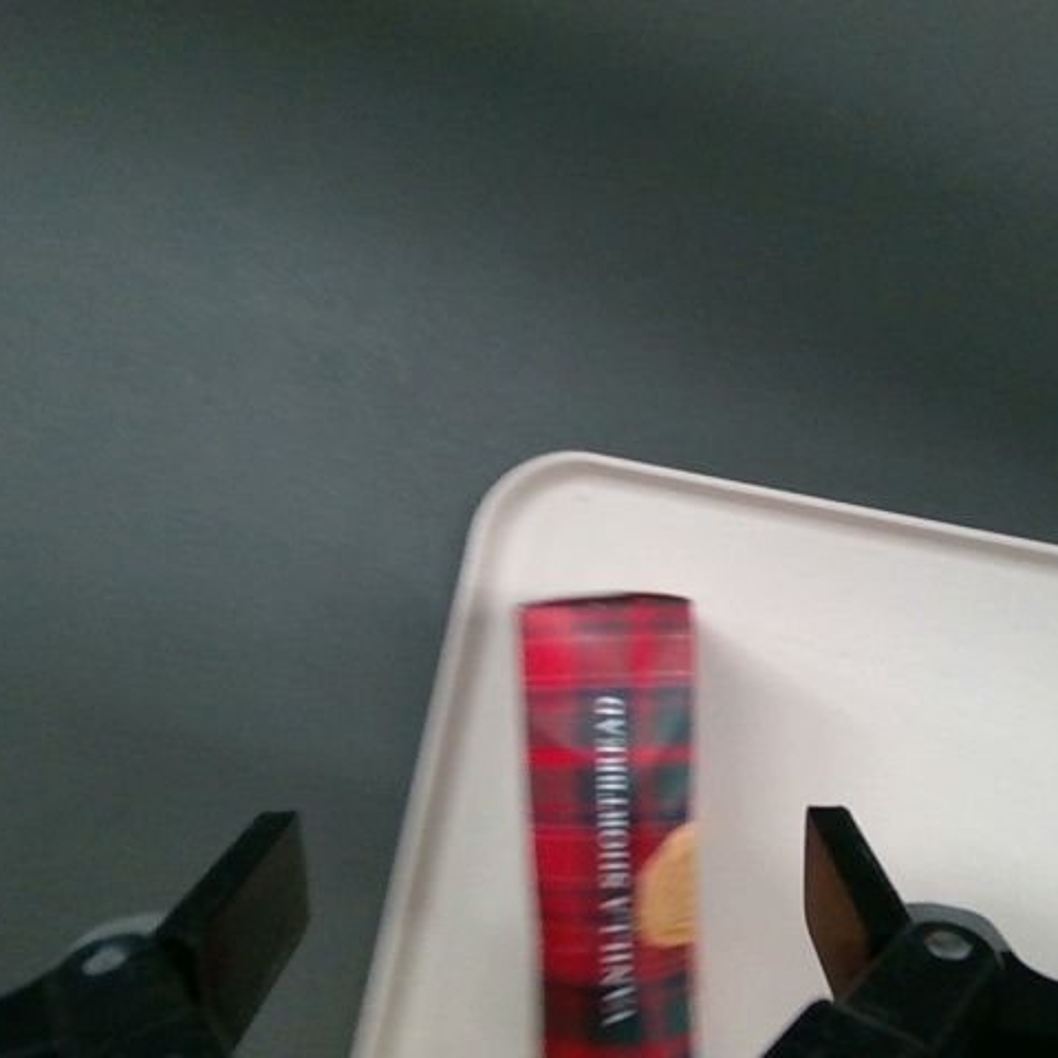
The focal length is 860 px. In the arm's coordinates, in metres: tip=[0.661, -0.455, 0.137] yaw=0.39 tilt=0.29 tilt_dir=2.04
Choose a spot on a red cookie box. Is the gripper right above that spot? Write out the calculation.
Red cookie box: pixel (609, 829)
Going straight down, the gripper lands at: (561, 788)
Gap right in the picture ≈ 0.011 m
Gap up in the picture ≈ -0.009 m
Picture right, in the arm's axes = (cos(yaw), sin(yaw)) = (cos(0.39), sin(0.39)) = (0.925, 0.380)
Picture up, in the arm's axes = (-sin(yaw), cos(yaw)) = (-0.380, 0.925)
Move = gap right · picture right + gap up · picture up = 0.011 · (0.925, 0.380) + (-0.009) · (-0.380, 0.925) = (0.014, -0.004) m
Goal = tip + move = (0.661, -0.455) + (0.014, -0.004) = (0.675, -0.459) m
Distance to move = √(0.014² + (-0.004)²) = 0.015 m
Lined up (within 0.02 m)? 0.015 < 0.02, so yes
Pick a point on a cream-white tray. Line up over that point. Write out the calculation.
Cream-white tray: pixel (1003, 728)
Going straight down, the gripper lands at: (561, 788)
Gap right in the picture ≈ 0.142 m
Gap up in the picture ≈ 0.003 m
Picture right, in the arm's axes = (cos(yaw), sin(yaw)) = (cos(0.39), sin(0.39)) = (0.925, 0.380)
Picture up, in the arm's axes = (-sin(yaw), cos(yaw)) = (-0.380, 0.925)
Move = gap right · picture right + gap up · picture up = 0.142 · (0.925, 0.380) + 0.003 · (-0.380, 0.925) = (0.130, 0.057) m
Goal = tip + move = (0.661, -0.455) + (0.130, 0.057) = (0.791, -0.398) m
Distance to move = √(0.130² + 0.057²) = 0.142 m
Lined up before moving (within 0.02 m)? 0.142 ≥ 0.02, so no
